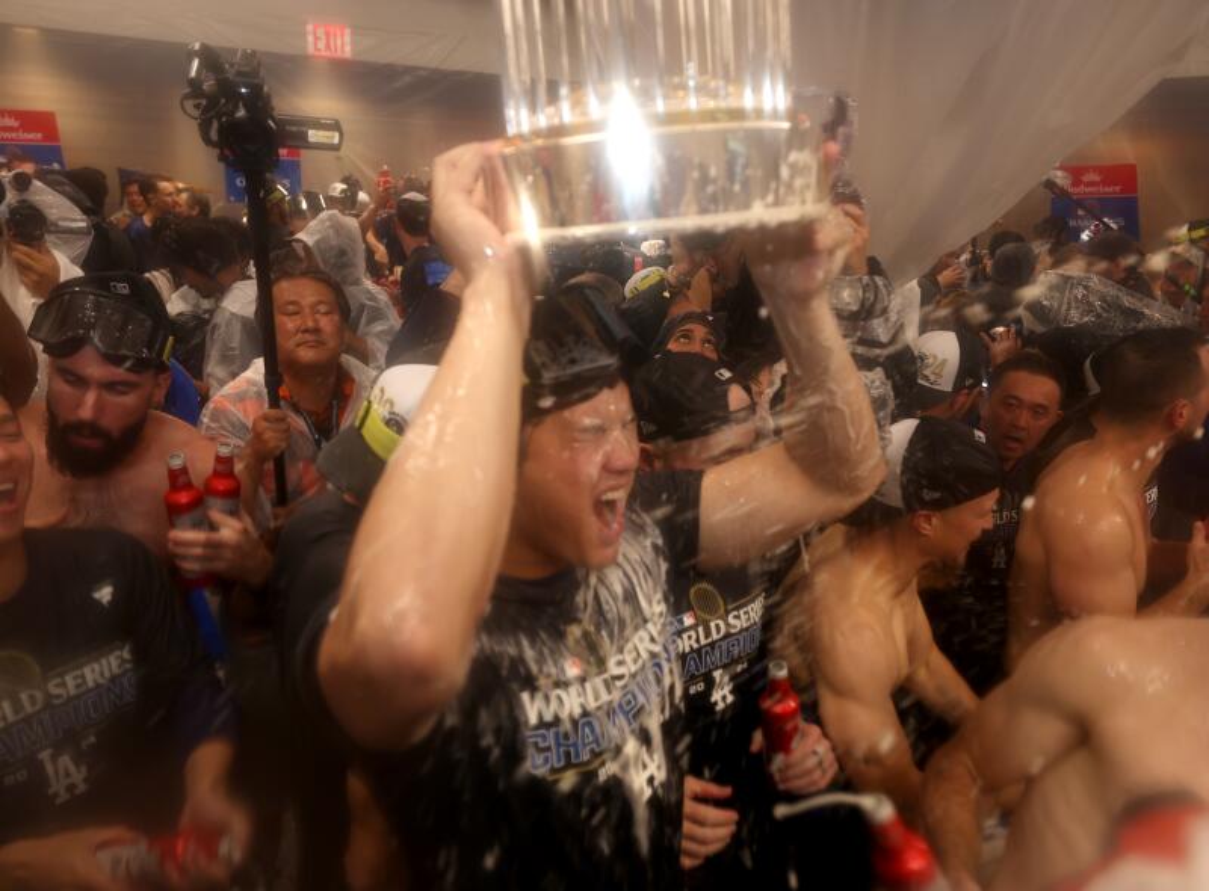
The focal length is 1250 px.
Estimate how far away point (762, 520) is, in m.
1.701
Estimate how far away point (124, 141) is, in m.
1.682
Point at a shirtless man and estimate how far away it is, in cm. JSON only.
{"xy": [886, 606], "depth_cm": 213.4}
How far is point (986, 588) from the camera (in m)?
2.370
